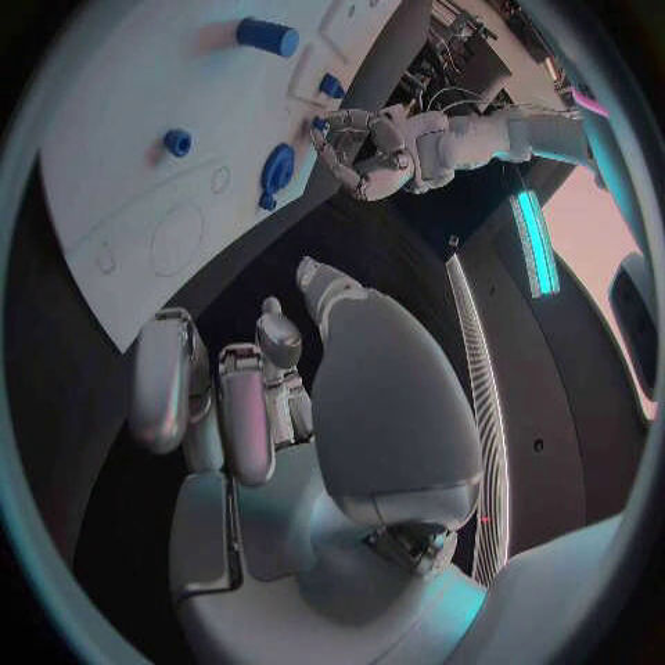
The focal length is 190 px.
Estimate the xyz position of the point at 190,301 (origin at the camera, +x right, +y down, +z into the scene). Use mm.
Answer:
(-184, -33, 207)

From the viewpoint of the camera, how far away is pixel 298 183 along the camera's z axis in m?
0.32

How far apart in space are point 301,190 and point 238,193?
8.75 inches

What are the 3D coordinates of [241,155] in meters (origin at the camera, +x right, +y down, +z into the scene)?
(-0.087, -0.142, 0.143)

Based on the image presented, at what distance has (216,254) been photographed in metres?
0.21

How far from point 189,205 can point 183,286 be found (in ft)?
0.28

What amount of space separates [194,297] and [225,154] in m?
0.15

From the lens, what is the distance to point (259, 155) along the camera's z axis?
6.59 inches

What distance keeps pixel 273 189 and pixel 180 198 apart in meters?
0.14

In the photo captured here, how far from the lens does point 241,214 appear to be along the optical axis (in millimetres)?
211

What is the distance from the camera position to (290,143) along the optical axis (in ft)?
0.66

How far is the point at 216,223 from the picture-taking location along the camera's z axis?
174 mm

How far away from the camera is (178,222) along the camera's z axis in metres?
0.12

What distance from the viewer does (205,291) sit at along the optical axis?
0.24 m

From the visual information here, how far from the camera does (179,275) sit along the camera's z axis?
15.7 cm

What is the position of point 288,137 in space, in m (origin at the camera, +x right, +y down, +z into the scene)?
(-0.052, -0.205, 0.190)
